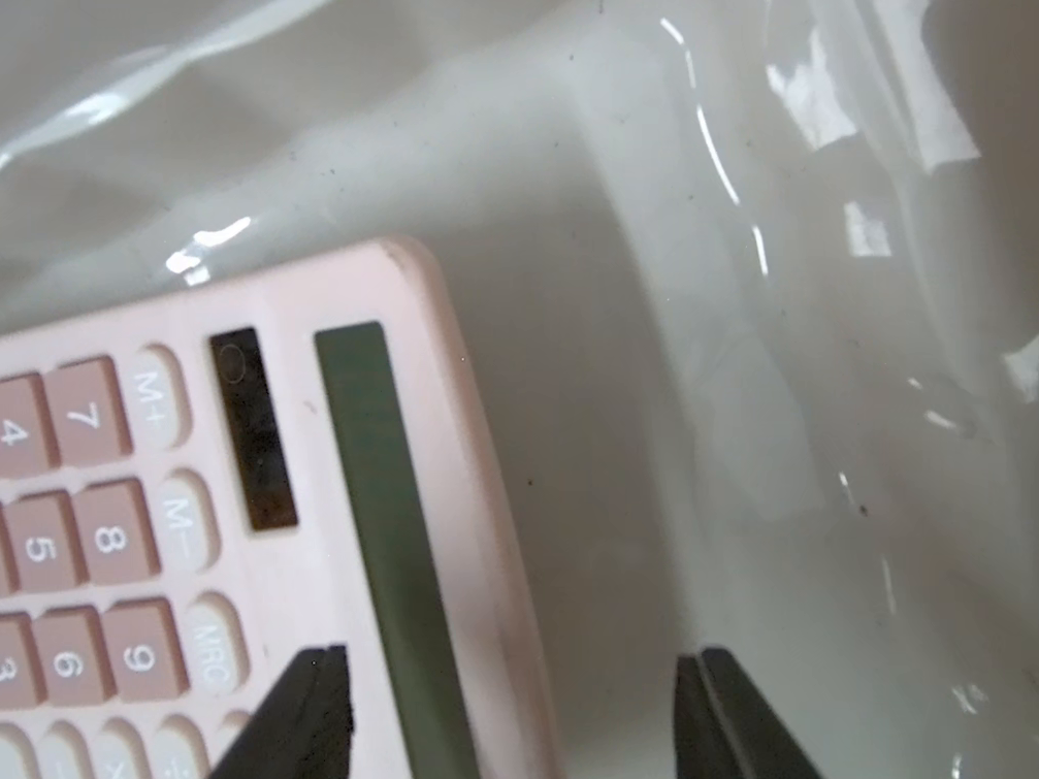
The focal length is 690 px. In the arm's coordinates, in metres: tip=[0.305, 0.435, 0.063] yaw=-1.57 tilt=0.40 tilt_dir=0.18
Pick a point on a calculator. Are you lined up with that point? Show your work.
Calculator: pixel (170, 488)
Spot straight below the gripper: (536, 642)
Offset right in the picture: about -0.066 m
Offset up in the picture: about 0.016 m
Picture right, in the arm's axes = (cos(yaw), sin(yaw)) = (cos(-1.57), sin(-1.57)) = (0.001, -1.000)
Picture up, in the arm's axes = (-sin(yaw), cos(yaw)) = (1.000, 0.001)
Move = offset right * picture right + offset up * picture up = -0.066 * (0.001, -1.000) + 0.016 * (1.000, 0.001) = (0.016, 0.066) m
New position = tip + move = (0.305, 0.435) + (0.016, 0.066) = (0.321, 0.501) m
Distance to move = sqrt(0.016^2 + 0.066^2) = 0.068 m
Lined up (within 0.02 m)? 0.068 >= 0.02, so no
